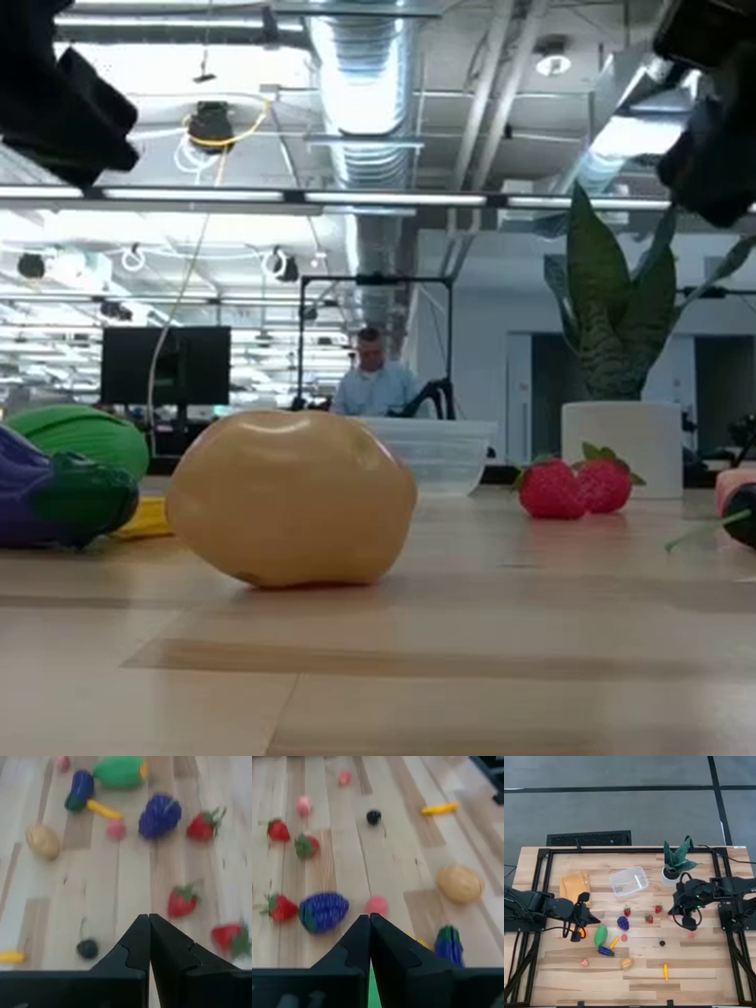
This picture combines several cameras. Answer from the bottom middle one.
Sideways, where's the grapes at pixel x=323, y=911 compared to the fingertips, in meters? Round it. Tell me briefly.
=> Approximately 0.04m left.
For this image, determine the depth of the grapes at pixel x=323, y=911. In meters, please. Round it. Tell me briefly.
=> Depth: 0.25m.
